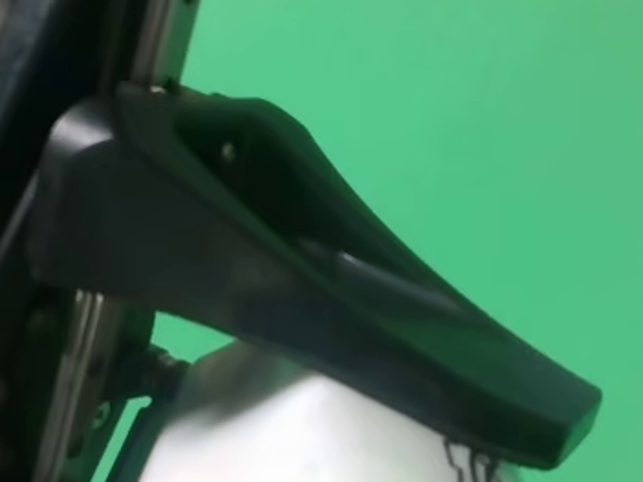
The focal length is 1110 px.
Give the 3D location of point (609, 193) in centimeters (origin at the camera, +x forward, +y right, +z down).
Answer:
(46.9, 11.9, -2.0)

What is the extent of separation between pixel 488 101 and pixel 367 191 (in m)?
0.07

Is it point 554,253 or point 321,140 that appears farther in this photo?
point 321,140

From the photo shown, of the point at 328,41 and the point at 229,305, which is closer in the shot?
the point at 229,305

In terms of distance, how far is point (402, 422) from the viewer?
0.468ft

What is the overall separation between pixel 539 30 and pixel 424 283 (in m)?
0.38

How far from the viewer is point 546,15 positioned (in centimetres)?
53.0

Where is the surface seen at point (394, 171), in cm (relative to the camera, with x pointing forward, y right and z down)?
(54.1, 3.5, -3.4)

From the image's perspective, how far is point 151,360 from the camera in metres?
0.20

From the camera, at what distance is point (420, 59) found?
0.56m

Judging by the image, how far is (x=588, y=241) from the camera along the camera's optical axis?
464 mm

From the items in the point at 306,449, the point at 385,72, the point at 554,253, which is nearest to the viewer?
the point at 306,449

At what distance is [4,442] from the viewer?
0.17 m

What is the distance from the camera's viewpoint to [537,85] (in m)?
0.52

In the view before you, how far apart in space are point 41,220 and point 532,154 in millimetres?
376

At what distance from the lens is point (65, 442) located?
17.6 centimetres

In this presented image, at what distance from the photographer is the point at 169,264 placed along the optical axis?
0.494 ft

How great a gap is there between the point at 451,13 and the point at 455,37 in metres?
0.02

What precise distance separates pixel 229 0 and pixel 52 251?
1.775 ft

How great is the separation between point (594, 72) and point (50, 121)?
1.253 ft

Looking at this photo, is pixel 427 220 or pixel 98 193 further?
pixel 427 220

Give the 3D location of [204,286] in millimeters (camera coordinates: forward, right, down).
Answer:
(151, -16, 6)

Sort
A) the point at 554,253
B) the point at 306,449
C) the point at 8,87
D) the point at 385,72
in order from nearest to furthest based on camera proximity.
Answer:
the point at 306,449 → the point at 8,87 → the point at 554,253 → the point at 385,72
